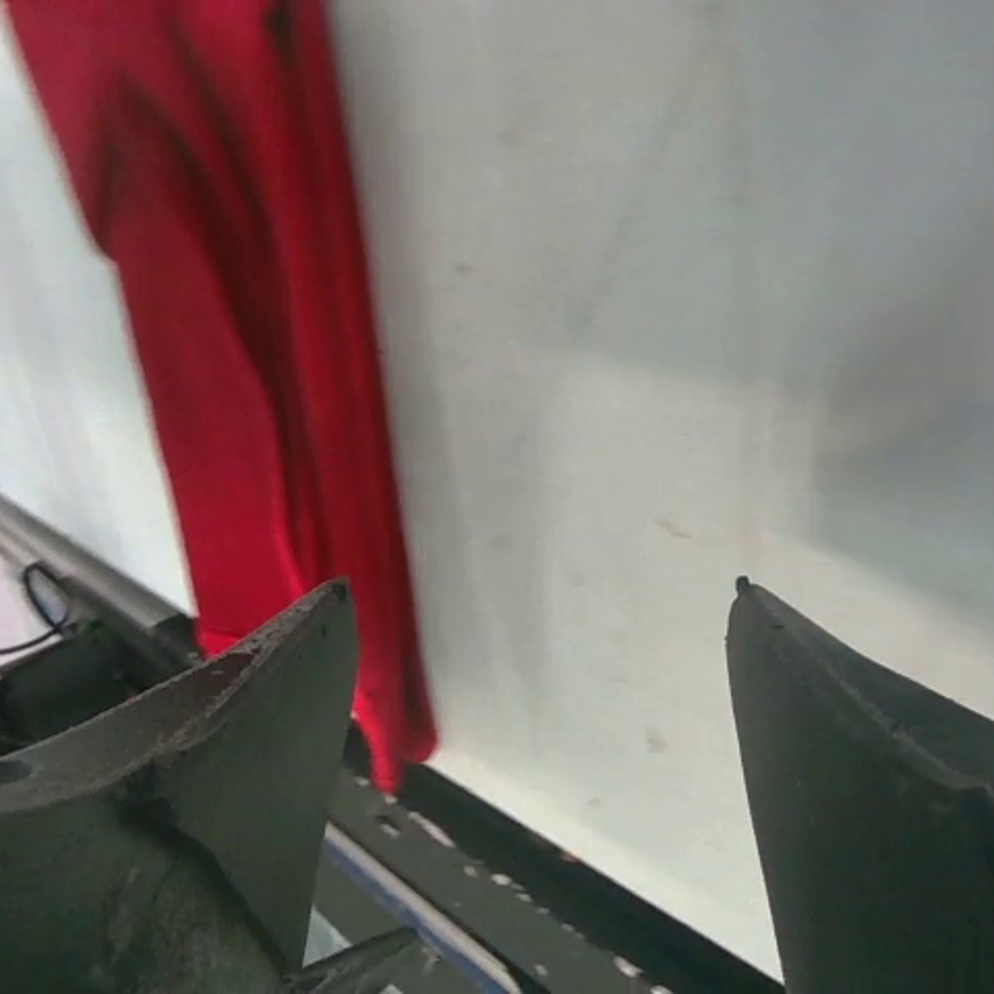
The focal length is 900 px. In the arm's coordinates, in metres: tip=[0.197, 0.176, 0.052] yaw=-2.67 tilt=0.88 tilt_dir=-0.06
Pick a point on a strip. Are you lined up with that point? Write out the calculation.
Strip: at (359, 456)
Going straight down, the gripper lands at: (700, 511)
Error right in the picture ≈ -0.109 m
Error up in the picture ≈ -0.022 m (measured parallel to the ground, though from here the point appears above the landing spot)
Picture right, in the arm's axes = (cos(yaw), sin(yaw)) = (cos(-2.67), sin(-2.67)) = (-0.891, -0.454)
Picture up, in the arm's axes = (-sin(yaw), cos(yaw)) = (0.454, -0.891)
Move = error right × picture right + error up × picture up = -0.109 × (-0.891, -0.454) + (-0.022) × (0.454, -0.891) = (0.087, 0.069) m
New position = tip + move = (0.197, 0.176) + (0.087, 0.069) = (0.284, 0.245) m
Length of the move = √(0.087² + 0.069²) = 0.111 m
Lined up (within 0.02 m)? 0.111 ≥ 0.02, so no
